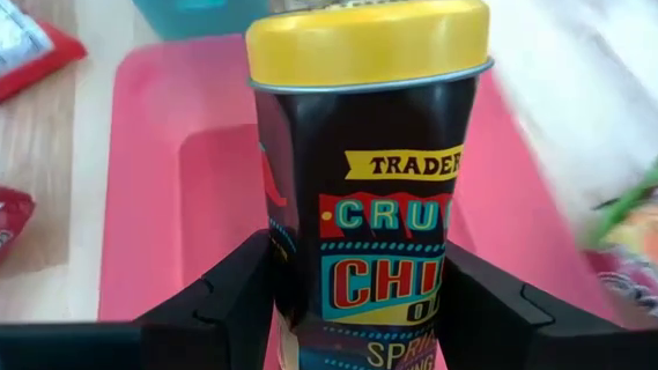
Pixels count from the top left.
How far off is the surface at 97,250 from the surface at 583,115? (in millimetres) distance from the surface at 583,115 to the surface at 97,250 is roughly 327 mm
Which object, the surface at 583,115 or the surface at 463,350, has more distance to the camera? Checking the surface at 583,115 against the surface at 463,350, the farther from the camera turns out to be the surface at 583,115.
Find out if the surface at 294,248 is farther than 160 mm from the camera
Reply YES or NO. NO
